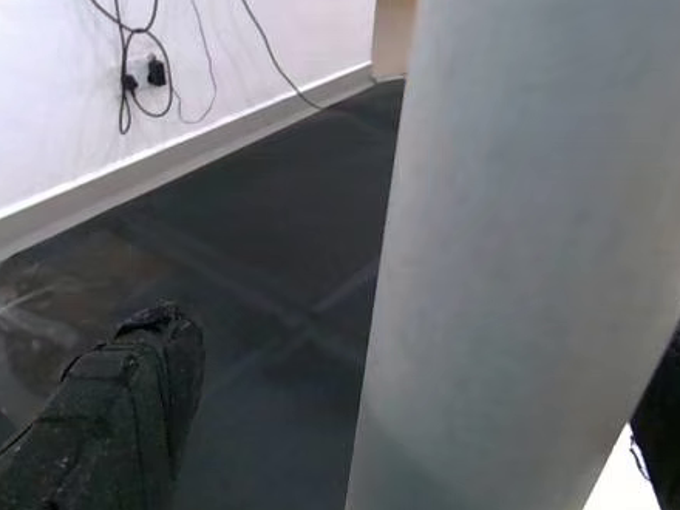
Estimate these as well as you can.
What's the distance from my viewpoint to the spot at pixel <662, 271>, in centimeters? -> It's roughly 6.1 cm from the lens.
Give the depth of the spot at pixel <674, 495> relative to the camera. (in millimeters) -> 81 mm or so.
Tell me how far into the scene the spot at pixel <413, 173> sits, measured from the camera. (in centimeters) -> 7.1 cm or so.
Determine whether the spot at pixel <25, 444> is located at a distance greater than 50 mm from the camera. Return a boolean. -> True
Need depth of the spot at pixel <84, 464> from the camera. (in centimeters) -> About 6.5 cm from the camera.
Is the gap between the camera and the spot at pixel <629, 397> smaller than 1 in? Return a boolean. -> False
